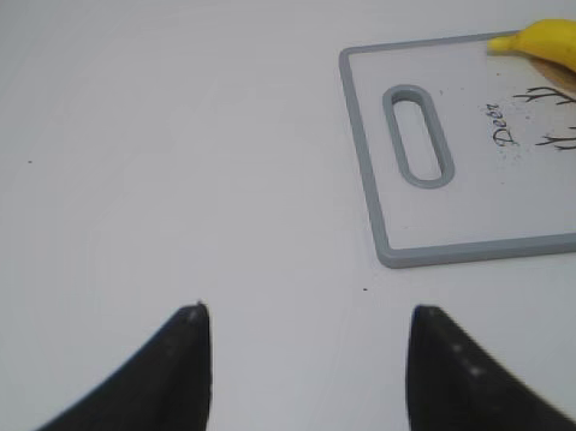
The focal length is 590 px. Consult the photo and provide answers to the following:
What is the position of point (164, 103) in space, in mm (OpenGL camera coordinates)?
(-105, 95, -500)

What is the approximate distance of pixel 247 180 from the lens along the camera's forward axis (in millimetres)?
442

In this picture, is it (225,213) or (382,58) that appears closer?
(225,213)

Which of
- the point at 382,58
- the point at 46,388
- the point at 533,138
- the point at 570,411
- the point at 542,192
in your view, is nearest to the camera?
the point at 570,411

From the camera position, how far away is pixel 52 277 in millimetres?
401

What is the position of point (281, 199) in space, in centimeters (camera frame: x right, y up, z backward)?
(-0.4, 1.1, -42.9)

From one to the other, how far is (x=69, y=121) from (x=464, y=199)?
0.32 m

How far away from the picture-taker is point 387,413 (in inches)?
13.09

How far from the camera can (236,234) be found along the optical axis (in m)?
0.41

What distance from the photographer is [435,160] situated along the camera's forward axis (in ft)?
1.44

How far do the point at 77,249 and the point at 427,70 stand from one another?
31.1 cm

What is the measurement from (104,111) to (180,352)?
0.44 meters

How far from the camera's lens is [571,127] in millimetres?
442

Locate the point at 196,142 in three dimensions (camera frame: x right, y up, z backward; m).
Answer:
(-0.073, 0.059, -0.470)

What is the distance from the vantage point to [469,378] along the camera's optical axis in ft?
0.29

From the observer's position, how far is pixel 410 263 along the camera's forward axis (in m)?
0.39

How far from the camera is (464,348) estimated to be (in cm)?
9.8

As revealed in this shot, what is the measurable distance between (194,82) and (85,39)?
13.1 cm

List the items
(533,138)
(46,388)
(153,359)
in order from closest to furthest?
1. (153,359)
2. (46,388)
3. (533,138)

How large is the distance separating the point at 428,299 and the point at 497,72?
22.1 cm

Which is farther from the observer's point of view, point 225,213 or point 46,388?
point 225,213

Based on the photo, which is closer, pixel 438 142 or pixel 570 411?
pixel 570 411

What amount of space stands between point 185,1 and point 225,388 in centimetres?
40.4
